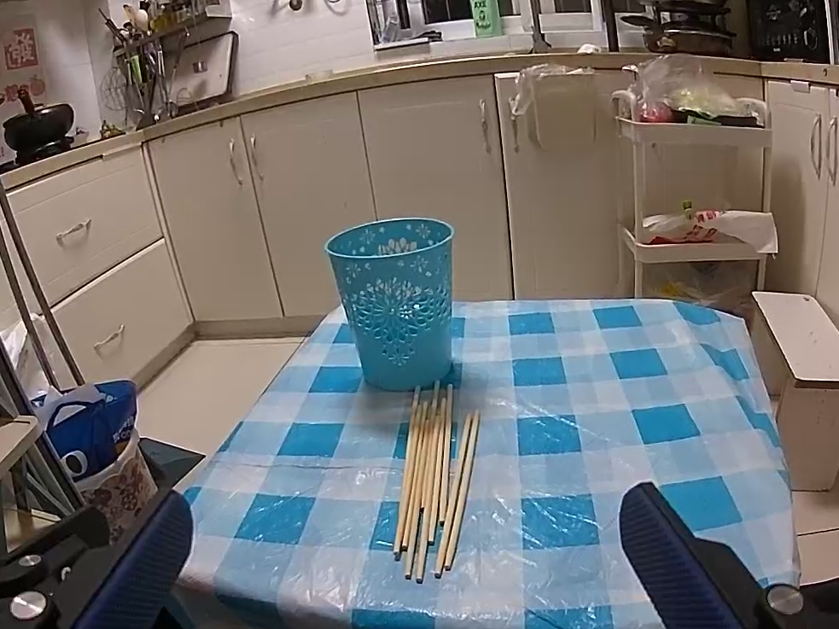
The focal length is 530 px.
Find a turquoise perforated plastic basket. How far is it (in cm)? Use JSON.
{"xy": [391, 266], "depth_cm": 48.8}
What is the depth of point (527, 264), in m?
1.441
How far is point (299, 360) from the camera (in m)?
0.656
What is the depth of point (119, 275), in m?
1.423
